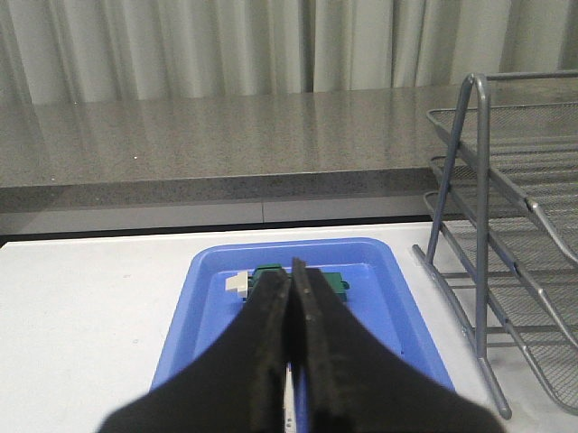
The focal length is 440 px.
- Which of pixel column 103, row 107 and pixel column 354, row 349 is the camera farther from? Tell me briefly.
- That would be pixel column 103, row 107.
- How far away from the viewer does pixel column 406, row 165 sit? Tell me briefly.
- I'd say 68.3 cm.
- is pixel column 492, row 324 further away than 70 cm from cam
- nope
